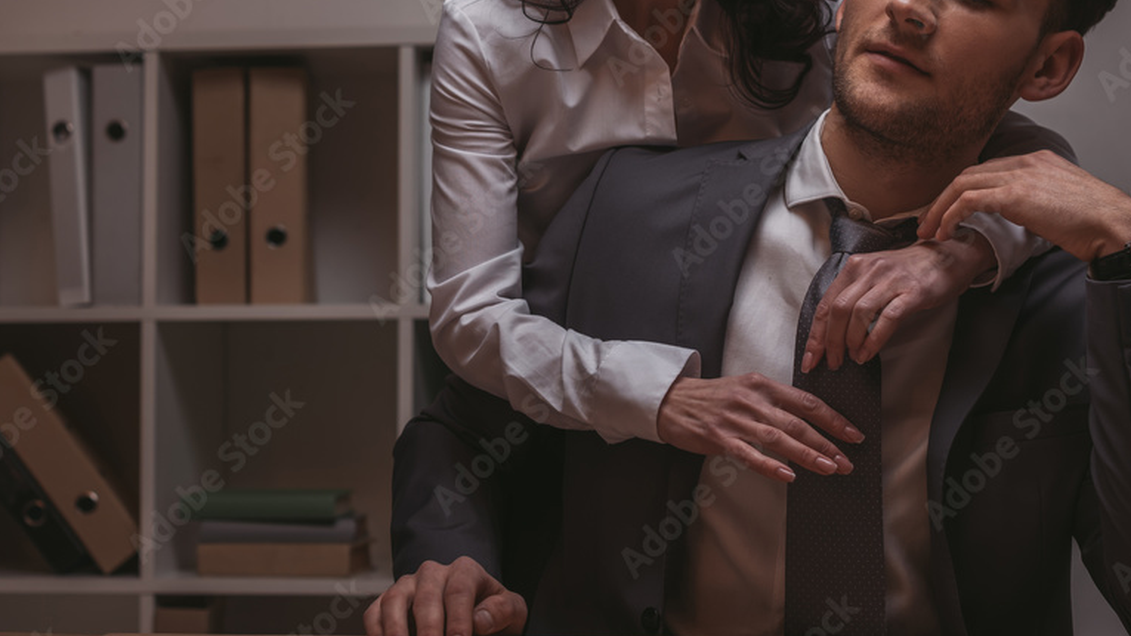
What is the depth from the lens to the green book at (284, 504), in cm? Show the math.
Opposite edges: (199, 509), (353, 508)
Physical size across the line of sight ≈ 27.8 cm
Size in pixels = sqrt((353 - 199)^2 + (509 - 508)^2) = 154 px
Focal length ≈ 1180 px
Depth = focal length * physical size / size in pixels = 1180 * 27.8 / 154 = 213.0 cm
